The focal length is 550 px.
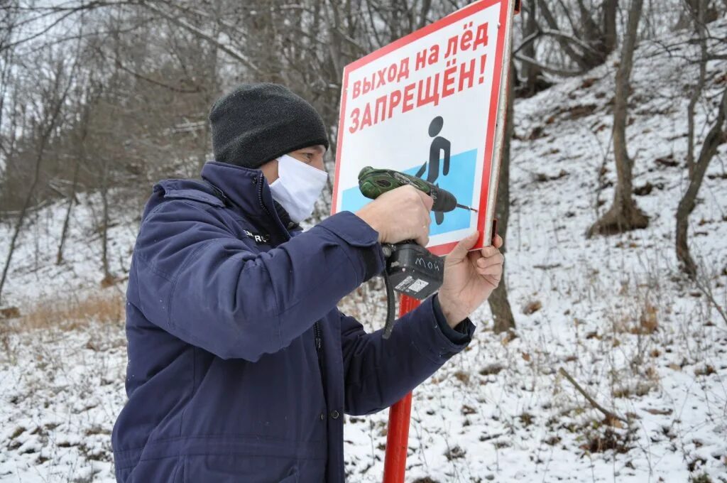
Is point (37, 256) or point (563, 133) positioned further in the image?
point (37, 256)

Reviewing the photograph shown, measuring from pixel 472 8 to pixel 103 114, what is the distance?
16517 mm

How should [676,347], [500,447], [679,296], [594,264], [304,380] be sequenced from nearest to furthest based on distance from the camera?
[304,380], [500,447], [676,347], [679,296], [594,264]

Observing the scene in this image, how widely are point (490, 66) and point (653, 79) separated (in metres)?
12.4

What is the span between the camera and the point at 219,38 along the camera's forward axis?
31.3 feet

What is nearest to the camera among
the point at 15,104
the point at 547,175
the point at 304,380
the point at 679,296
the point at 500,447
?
the point at 304,380

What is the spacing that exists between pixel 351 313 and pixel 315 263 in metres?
5.58

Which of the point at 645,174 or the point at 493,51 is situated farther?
the point at 645,174

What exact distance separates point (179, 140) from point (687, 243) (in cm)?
877

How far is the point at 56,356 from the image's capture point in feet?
20.6

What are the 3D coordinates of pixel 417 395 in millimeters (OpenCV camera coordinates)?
(473, 1346, 4766)

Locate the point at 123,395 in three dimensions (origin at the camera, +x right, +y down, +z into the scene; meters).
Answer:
(-2.31, 1.48, 5.26)

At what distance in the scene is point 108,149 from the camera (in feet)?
51.2

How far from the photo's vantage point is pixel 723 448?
331cm

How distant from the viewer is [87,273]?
1723 cm

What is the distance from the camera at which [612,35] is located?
43.5 feet

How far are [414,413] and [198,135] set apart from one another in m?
7.67

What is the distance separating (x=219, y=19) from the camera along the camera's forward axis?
844cm

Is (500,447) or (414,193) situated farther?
(500,447)

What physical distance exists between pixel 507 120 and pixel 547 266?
302 centimetres

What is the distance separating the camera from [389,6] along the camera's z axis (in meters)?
8.45

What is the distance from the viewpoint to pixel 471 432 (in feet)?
13.4

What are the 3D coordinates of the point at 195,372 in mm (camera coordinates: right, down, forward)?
(-416, 325, 1355)
